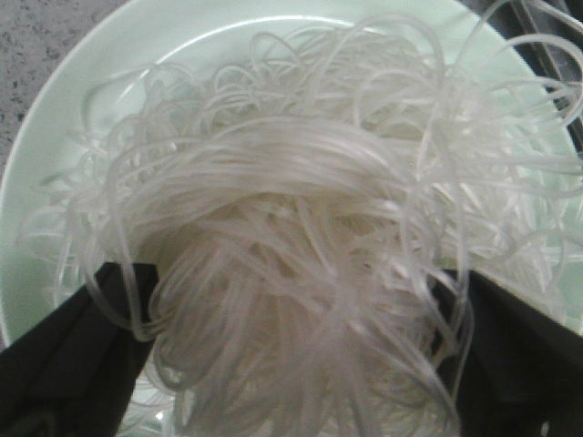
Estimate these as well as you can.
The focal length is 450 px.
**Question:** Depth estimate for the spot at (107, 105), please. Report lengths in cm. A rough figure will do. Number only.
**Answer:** 15

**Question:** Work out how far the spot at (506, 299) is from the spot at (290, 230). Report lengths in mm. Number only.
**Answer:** 45

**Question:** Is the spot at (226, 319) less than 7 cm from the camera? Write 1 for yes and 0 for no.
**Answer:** 0

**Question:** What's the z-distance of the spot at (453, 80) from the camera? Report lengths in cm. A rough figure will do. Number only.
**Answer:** 14

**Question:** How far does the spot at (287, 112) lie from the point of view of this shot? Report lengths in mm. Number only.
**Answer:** 132

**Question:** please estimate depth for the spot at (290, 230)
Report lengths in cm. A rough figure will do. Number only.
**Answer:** 10

